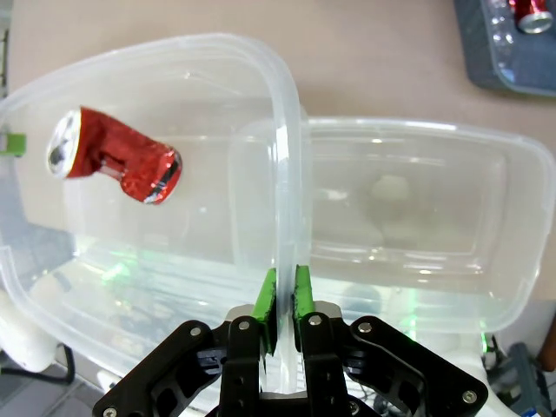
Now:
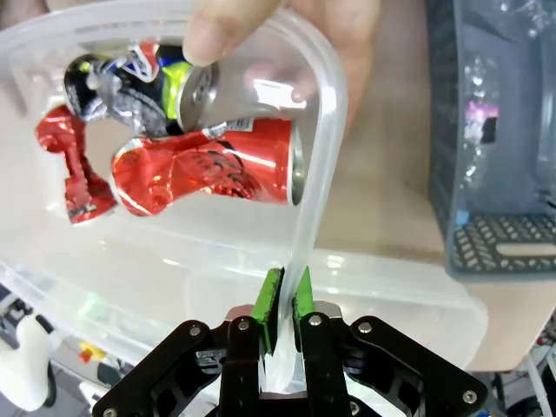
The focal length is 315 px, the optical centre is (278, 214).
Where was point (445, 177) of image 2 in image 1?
[474, 18]
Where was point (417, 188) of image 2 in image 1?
[455, 65]
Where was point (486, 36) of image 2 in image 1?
out of view
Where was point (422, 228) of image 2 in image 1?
[467, 105]
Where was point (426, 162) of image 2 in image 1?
[457, 41]
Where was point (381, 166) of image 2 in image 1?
[419, 45]
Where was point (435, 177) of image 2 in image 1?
[468, 43]
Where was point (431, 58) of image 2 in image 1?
out of view
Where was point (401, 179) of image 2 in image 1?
[439, 57]
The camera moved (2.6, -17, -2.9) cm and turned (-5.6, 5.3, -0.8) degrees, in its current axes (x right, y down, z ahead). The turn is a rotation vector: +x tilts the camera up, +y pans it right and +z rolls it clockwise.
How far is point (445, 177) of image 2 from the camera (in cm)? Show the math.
Match in image 1: (474, 18)
Lens distortion: too large to triangulate
Estimated depth ≈ 23.6 cm
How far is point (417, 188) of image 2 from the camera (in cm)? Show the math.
Match in image 1: (455, 65)
Lens distortion: too large to triangulate
Estimated depth ≈ 32.2 cm
